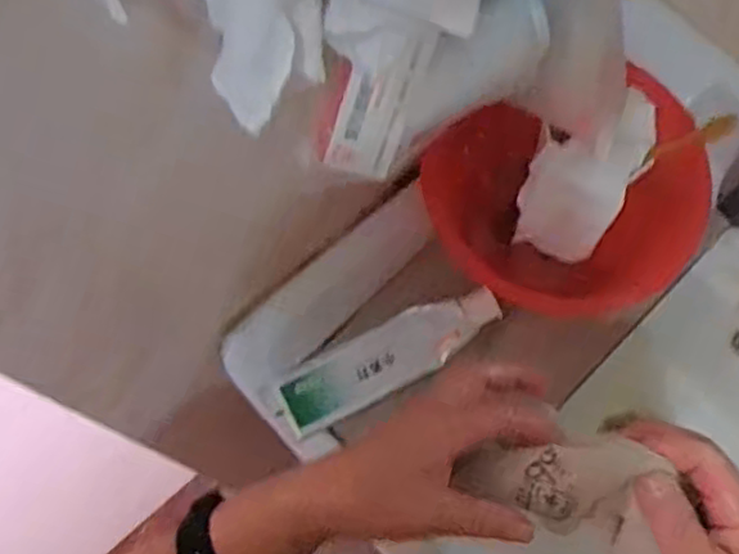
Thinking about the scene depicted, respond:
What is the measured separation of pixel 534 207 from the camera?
1.782ft

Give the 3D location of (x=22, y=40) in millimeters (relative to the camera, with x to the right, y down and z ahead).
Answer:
(-142, -95, 324)

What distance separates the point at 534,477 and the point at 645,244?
0.276 metres

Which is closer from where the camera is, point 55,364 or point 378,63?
point 378,63

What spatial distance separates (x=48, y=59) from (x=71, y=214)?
0.290 feet

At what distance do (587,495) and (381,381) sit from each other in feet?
0.794

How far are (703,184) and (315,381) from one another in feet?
1.074

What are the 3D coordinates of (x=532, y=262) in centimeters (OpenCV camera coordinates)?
(13.2, -1.0, 60.1)

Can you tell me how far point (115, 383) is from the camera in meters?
0.519

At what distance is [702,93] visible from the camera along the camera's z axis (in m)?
0.626

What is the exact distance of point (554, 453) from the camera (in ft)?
1.203

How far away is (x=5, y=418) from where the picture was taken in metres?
1.429

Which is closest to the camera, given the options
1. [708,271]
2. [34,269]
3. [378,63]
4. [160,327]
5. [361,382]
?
[378,63]

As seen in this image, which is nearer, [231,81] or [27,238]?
[231,81]

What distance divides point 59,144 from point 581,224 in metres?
0.348

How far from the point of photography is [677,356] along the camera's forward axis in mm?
661

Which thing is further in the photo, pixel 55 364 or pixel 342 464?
pixel 55 364

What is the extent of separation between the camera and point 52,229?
39.6 cm

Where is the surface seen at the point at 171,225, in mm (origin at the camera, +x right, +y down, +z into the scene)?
(-117, -29, 456)

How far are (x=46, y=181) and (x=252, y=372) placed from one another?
24.2 centimetres

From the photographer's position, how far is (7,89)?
33.1cm

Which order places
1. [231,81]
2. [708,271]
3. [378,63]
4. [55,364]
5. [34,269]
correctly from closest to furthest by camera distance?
1. [231,81]
2. [378,63]
3. [34,269]
4. [55,364]
5. [708,271]

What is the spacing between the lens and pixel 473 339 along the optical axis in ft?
1.930
